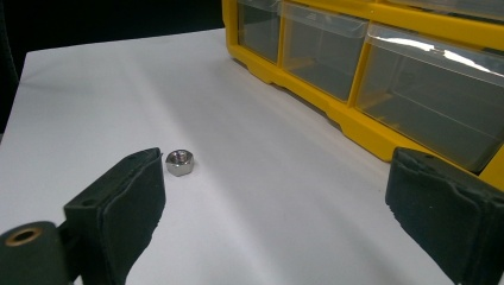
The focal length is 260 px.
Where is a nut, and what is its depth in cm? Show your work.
Location: (178, 158)
Opposite edges: (179, 150), (179, 176)
Size in the image = 176 − 150 = 26 px
Actual size ≈ 2.2 cm
Distance = focal length × actual size / size in the image = 260 × 2.2 / 26 = 22.0 cm
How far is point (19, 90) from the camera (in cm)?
32.8
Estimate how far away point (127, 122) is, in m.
0.28
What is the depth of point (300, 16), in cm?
26.8
